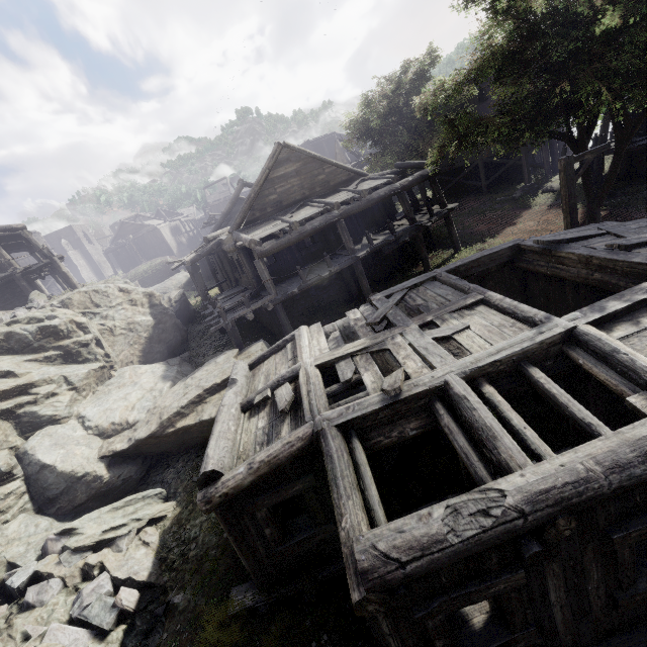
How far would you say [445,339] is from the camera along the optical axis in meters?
6.53

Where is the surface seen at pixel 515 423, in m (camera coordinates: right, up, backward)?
(2.70, -1.40, -4.56)

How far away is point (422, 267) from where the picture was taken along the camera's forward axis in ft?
63.3

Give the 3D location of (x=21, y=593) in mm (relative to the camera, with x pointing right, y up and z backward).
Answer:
(-7204, -6456, -7723)

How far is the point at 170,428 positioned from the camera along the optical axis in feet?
34.2

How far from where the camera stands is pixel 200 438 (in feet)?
36.8

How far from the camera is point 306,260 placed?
1755cm

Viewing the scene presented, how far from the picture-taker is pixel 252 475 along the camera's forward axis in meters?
5.53

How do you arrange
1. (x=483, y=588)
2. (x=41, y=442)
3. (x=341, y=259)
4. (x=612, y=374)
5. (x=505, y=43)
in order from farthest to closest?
(x=341, y=259)
(x=505, y=43)
(x=41, y=442)
(x=612, y=374)
(x=483, y=588)

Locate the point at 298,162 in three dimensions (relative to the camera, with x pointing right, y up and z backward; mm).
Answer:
(-1290, 8396, -16844)

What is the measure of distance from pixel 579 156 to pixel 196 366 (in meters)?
18.2

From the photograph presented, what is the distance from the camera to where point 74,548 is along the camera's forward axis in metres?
8.13

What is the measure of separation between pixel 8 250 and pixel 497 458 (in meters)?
38.3

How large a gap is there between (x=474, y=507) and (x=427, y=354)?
2972 mm

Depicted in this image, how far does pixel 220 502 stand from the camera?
559 centimetres

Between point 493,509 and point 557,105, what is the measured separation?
16358mm

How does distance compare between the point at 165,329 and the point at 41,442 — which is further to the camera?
the point at 165,329

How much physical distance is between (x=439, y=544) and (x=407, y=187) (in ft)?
56.2

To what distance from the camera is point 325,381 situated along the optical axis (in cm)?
746

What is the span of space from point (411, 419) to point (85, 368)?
14.2 meters

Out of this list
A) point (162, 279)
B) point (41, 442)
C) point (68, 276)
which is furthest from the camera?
point (162, 279)

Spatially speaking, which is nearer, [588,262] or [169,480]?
[588,262]

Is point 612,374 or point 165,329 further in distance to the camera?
point 165,329
